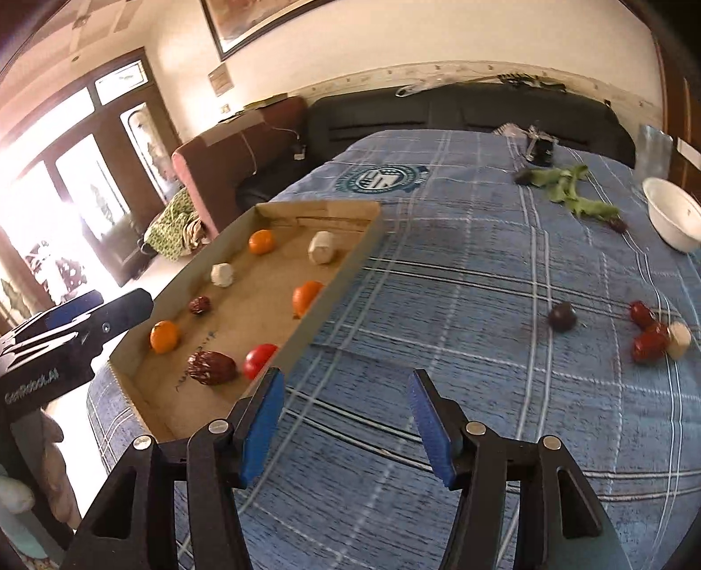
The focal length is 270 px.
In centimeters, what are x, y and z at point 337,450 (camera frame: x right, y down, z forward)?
(-0.8, 10.3, 14.8)

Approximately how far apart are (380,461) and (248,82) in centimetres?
253.5

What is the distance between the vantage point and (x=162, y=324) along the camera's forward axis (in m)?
0.24

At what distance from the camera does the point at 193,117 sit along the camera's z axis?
2.25m

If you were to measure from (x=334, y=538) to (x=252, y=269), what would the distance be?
0.28 meters

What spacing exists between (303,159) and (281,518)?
169.4cm

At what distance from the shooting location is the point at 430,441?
7.7cm

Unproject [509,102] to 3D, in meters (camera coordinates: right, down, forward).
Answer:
(0.717, -0.841, 0.874)

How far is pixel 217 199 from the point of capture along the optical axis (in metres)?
1.37

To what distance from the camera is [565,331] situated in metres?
0.16

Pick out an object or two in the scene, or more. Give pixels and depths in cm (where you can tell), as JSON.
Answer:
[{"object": "tomato", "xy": [258, 359], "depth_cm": 18.1}, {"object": "big date", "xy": [213, 367], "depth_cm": 19.0}, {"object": "dark plum", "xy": [563, 317], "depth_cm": 15.7}, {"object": "shallow cardboard tray", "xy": [345, 281], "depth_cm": 23.9}, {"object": "white bowl", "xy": [674, 214]}]

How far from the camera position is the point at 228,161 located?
4.338 feet

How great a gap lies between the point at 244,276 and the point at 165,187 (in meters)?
3.33

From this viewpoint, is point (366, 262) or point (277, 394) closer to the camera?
point (277, 394)

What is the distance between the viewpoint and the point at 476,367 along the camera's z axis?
169 mm

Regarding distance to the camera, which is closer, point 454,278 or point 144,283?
point 454,278

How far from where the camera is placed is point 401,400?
16.5 centimetres

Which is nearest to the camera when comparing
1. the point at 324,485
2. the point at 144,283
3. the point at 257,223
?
the point at 324,485
